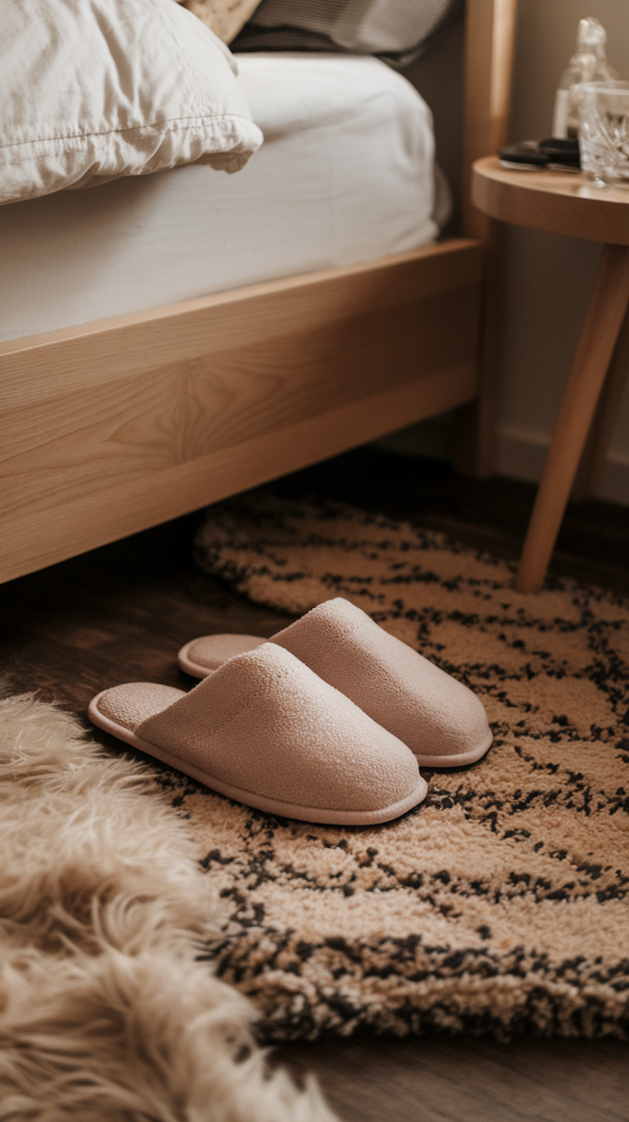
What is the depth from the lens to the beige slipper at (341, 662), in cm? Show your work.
Opposite edges: (192, 640), (483, 754)
Real span across the view ≈ 25.6 cm
Apparent span = √((483 − 192)² + (754 − 640)²) = 313 px
Focal length ≈ 950 px
Distance = focal length × real span ÷ apparent span = 950 × 25.6 ÷ 313 = 77.7 cm
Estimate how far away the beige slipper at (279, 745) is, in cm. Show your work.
Opposite edges: (128, 683), (385, 821)
Real span across the view ≈ 21.8 cm
Apparent span = √((385 − 128)² + (821 − 683)²) = 292 px
Distance = focal length × real span ÷ apparent span = 950 × 21.8 ÷ 292 = 70.9 cm
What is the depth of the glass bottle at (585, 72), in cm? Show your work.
Opposite edges: (597, 20), (559, 138)
Real span across the view ≈ 15.2 cm
Apparent span = √((597 − 559)² + (138 − 20)²) = 124 px
Distance = focal length × real span ÷ apparent span = 950 × 15.2 ÷ 124 = 116.5 cm
